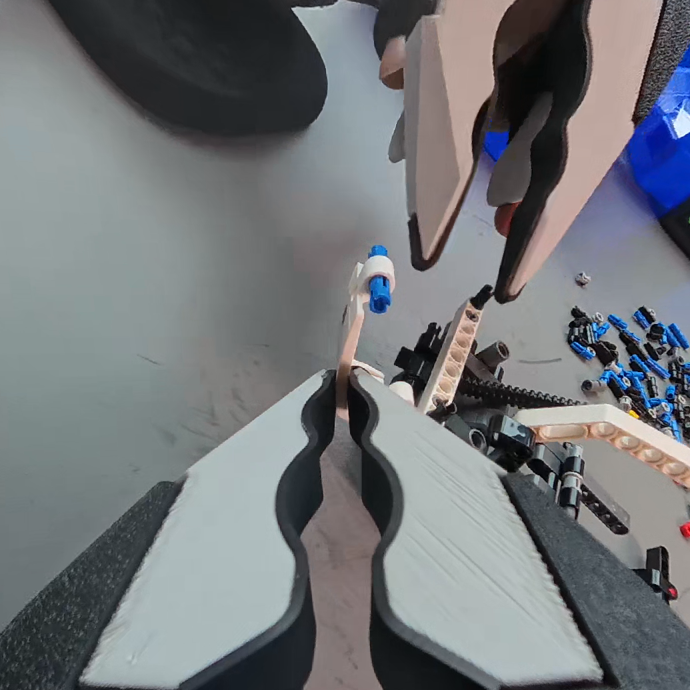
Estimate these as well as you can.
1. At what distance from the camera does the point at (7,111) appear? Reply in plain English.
In camera coordinates, the point at (7,111) has a depth of 0.225 meters.
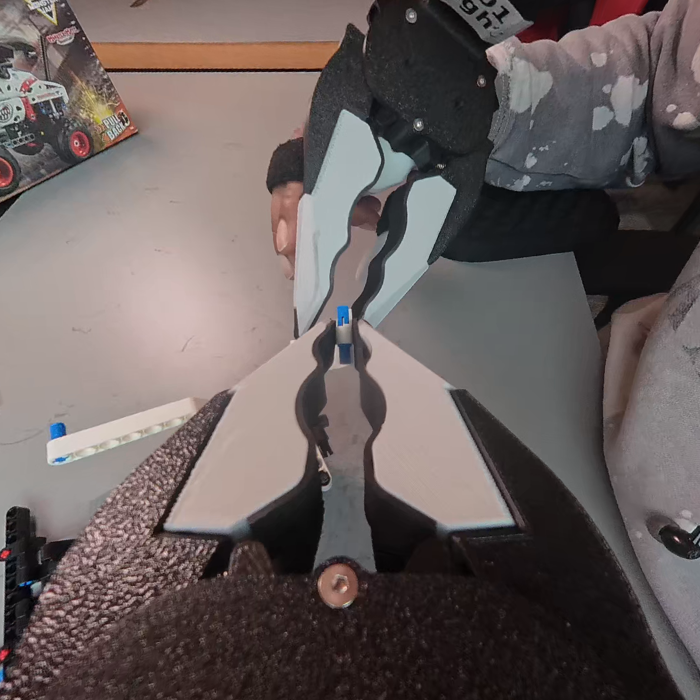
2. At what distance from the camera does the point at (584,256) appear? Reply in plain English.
In camera coordinates, the point at (584,256) has a depth of 0.314 meters.
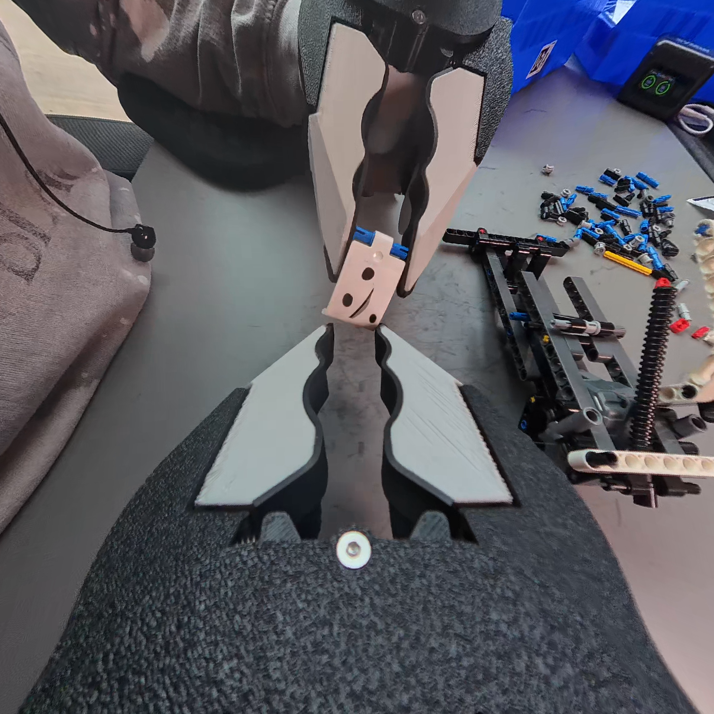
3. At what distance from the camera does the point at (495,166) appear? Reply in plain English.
In camera coordinates, the point at (495,166) has a depth of 0.300 meters.
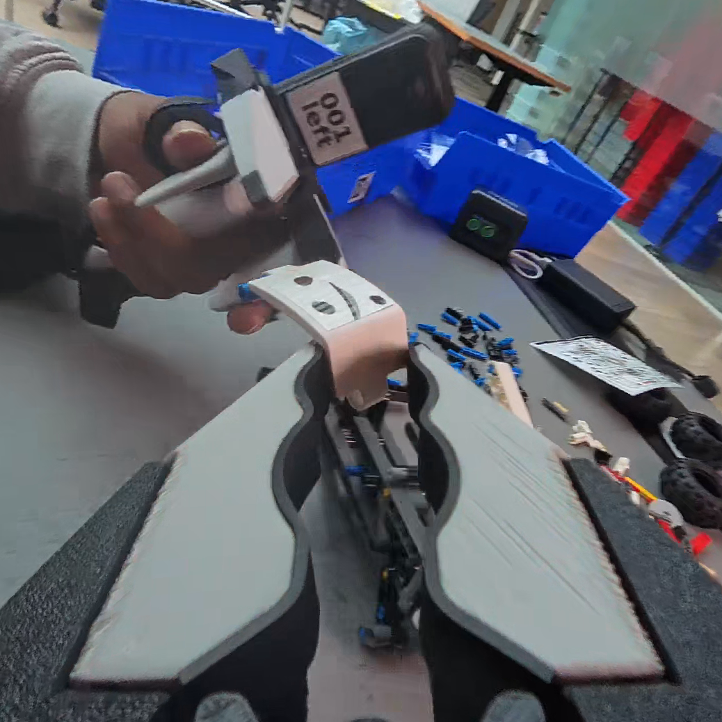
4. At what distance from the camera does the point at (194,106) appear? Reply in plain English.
In camera coordinates, the point at (194,106) has a depth of 0.240 meters.
